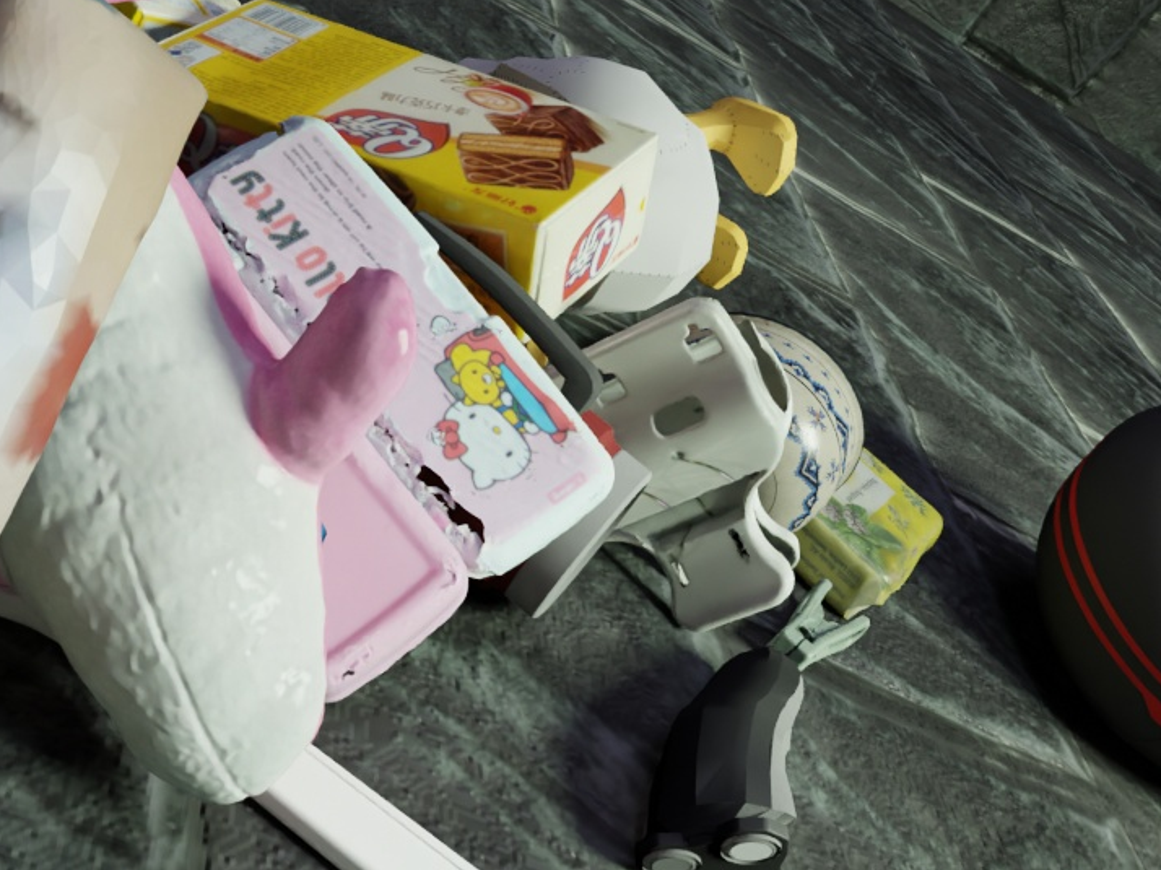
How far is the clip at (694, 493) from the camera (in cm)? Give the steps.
Edges: (680, 301), (713, 628)
True size across the view ≈ 15.0 cm
Size in the image = √((713 - 680)² + (628 - 301)²) = 329 px
Focal length ≈ 1490 px
Distance from the camera = focal length × true size / size in the image = 1490 × 15.0 / 329 = 67.9 cm
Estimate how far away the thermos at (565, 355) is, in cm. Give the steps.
Edges: (457, 230), (524, 613)
True size across the view ≈ 16.0 cm
Size in the image = √((524 - 457)² + (613 - 230)²) = 389 px
Distance from the camera = focal length × true size / size in the image = 1490 × 16.0 / 389 = 61.3 cm
